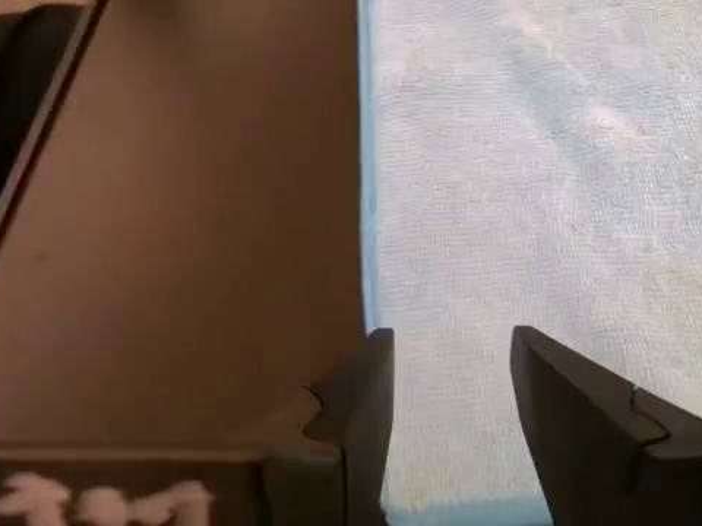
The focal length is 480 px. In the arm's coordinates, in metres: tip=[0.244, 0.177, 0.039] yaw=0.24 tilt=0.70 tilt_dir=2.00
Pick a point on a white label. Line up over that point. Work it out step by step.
White label: pixel (38, 498)
Where the gripper would land: (460, 371)
Offset right in the image ≈ -0.027 m
Offset up in the image ≈ -0.023 m
Image right, in the arm's axes = (cos(yaw), sin(yaw)) = (cos(0.24), sin(0.24)) = (0.971, 0.238)
Image up, in the arm's axes = (-sin(yaw), cos(yaw)) = (-0.238, 0.971)
Move = offset right · image right + offset up · image up = -0.027 · (0.971, 0.238) + (-0.023) · (-0.238, 0.971) = (-0.021, -0.029) m
New position = tip + move = (0.244, 0.177) + (-0.021, -0.029) = (0.223, 0.148) m
Length of the move = √((-0.021)² + (-0.029)²) = 0.036 m
Lined up before moving (within 0.02 m)? 0.036 ≥ 0.02, so no
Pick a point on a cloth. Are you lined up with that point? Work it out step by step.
Cloth: pixel (619, 143)
Where the gripper would land: (460, 371)
Offset right in the image ≈ 0.061 m
Offset up in the image ≈ 0.082 m
Image right, in the arm's axes = (cos(yaw), sin(yaw)) = (cos(0.24), sin(0.24)) = (0.971, 0.238)
Image up, in the arm's axes = (-sin(yaw), cos(yaw)) = (-0.238, 0.971)
Move = offset right · image right + offset up · image up = 0.061 · (0.971, 0.238) + 0.082 · (-0.238, 0.971) = (0.040, 0.094) m
New position = tip + move = (0.244, 0.177) + (0.040, 0.094) = (0.284, 0.271) m
Length of the move = √(0.040² + 0.094²) = 0.102 m
Lined up (within 0.02 m)? 0.102 ≥ 0.02, so no
